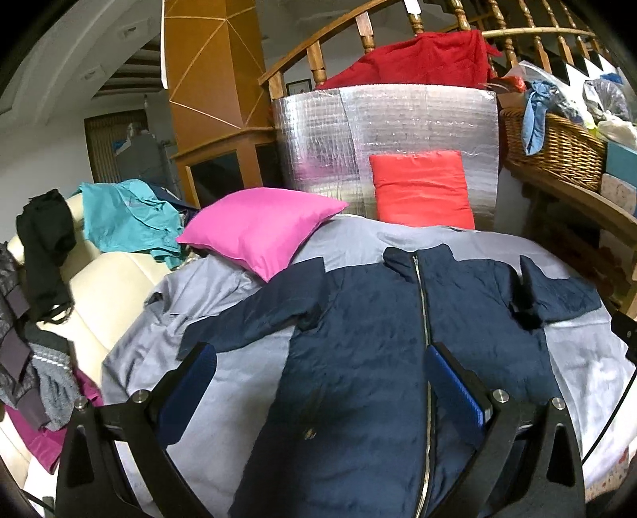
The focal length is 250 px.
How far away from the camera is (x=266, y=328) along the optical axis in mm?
426

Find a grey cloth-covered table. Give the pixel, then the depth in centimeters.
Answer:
(223, 383), 38.4 centimeters

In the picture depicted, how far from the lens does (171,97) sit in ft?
2.48

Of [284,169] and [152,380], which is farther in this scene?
[284,169]

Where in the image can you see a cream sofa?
(104, 287)

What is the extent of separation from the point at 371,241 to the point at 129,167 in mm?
4130

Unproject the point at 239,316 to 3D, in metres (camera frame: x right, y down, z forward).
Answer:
(-0.156, 0.086, 0.465)

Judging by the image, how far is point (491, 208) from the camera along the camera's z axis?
2.992 feet

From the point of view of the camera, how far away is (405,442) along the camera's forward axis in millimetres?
232

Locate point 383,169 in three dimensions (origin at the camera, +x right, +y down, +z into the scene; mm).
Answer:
(273, -433, 929)

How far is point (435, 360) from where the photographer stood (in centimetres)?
9.6

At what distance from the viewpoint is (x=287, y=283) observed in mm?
467

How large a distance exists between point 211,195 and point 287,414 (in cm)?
103.6

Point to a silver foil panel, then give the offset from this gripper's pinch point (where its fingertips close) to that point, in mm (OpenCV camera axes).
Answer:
(398,120), offset (344, -684, 718)

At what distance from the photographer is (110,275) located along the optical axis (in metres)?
0.50

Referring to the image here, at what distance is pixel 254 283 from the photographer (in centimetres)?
66.9

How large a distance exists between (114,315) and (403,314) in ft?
2.25

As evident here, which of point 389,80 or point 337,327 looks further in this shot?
point 389,80

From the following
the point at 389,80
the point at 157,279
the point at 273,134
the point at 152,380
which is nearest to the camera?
the point at 152,380

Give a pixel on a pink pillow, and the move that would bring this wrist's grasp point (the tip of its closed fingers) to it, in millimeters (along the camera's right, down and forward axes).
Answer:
(259, 227), offset (-149, -153, 480)

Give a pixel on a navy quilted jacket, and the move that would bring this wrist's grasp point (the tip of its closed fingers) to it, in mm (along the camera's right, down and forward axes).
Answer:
[382,351], offset (106, 92, 245)

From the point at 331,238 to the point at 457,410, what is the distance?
2.179 ft

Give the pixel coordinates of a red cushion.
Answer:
[422, 187]
